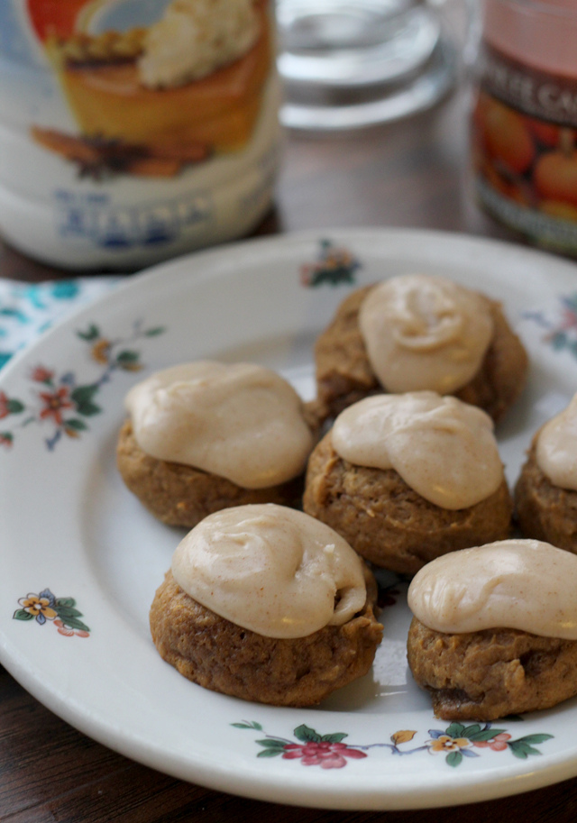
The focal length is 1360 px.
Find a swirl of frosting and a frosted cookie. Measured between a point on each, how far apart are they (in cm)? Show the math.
Swirl of frosting: pixel (271, 570), depth ≈ 29.9 cm
Frosted cookie: pixel (267, 607), depth ≈ 29.5 cm
Difference across the image ≈ 0.8 cm
Depth difference = 29.9 − 29.5 = 0.4 cm
Total distance = √(difference across the image² + depth difference²) = √(0.8² + 0.4²) = 0.9 cm
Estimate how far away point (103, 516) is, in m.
0.361
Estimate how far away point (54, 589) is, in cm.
32.7
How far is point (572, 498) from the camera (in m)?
0.323
